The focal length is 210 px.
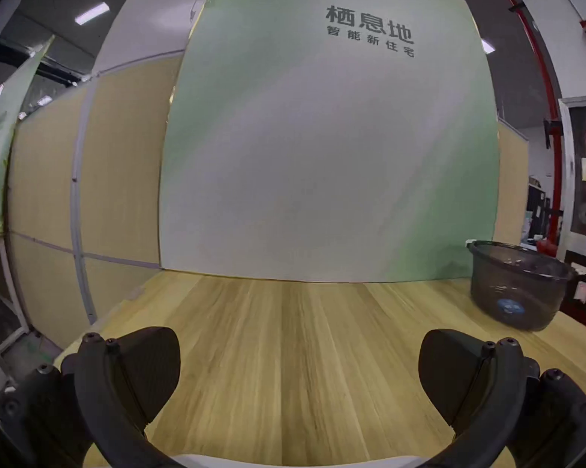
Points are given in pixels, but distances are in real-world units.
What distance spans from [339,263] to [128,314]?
51.6cm

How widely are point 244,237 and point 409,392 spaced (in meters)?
0.478

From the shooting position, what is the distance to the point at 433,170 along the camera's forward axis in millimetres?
529

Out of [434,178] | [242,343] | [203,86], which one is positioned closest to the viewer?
[242,343]

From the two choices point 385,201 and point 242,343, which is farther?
point 385,201

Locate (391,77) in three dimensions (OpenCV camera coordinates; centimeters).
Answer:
(28.6, -46.1, 47.2)

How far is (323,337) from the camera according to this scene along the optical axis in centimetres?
34.8

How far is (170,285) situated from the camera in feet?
1.539

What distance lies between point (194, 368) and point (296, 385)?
0.144 metres

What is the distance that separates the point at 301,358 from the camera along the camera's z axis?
11.53 inches

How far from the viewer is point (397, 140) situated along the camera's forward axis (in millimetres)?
509

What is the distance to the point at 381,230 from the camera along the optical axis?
0.553 meters

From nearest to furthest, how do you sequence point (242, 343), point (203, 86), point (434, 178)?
point (242, 343) < point (203, 86) < point (434, 178)

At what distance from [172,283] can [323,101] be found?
0.607 metres

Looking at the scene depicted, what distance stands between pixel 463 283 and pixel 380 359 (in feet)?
1.662

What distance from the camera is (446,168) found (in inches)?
20.81

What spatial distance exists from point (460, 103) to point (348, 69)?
41.9 centimetres

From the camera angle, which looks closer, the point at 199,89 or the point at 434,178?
the point at 199,89

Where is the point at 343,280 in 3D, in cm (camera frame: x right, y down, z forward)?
(13.9, 13.1, 57.5)

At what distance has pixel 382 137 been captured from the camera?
0.507 metres

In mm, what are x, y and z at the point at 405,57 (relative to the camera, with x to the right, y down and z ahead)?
(351, -557, 458)

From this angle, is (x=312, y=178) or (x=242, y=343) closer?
(x=242, y=343)

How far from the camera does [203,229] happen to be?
528mm
